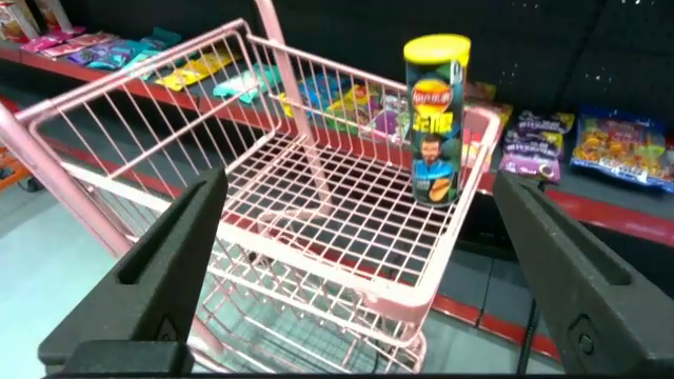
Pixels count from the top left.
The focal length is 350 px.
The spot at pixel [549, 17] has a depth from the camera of 71.0 cm.
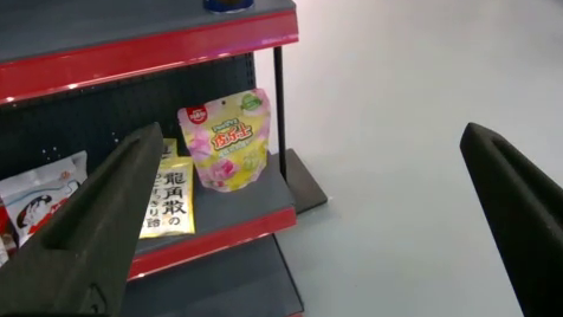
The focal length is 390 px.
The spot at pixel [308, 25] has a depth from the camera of 224.5 cm.
